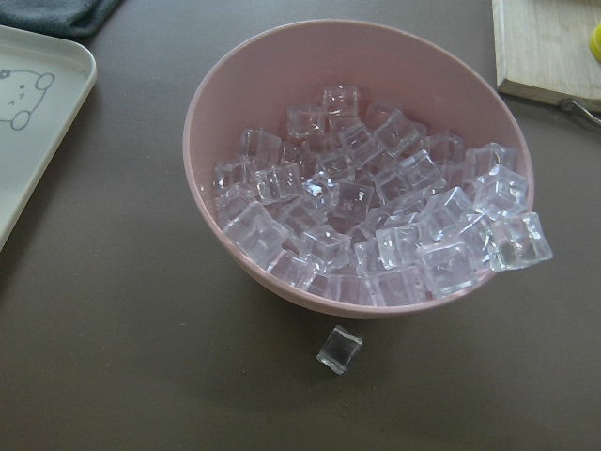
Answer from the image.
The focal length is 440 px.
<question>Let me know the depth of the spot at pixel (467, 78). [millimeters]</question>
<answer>284 millimeters</answer>
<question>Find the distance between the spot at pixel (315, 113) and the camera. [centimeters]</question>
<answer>31.4 centimeters</answer>
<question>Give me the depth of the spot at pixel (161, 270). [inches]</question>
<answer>11.9 inches</answer>
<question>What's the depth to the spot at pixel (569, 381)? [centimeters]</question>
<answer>30.2 centimeters</answer>
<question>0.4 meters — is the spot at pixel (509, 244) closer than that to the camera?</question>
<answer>yes</answer>
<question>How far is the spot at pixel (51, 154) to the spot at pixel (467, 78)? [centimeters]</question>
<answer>29.5 centimeters</answer>
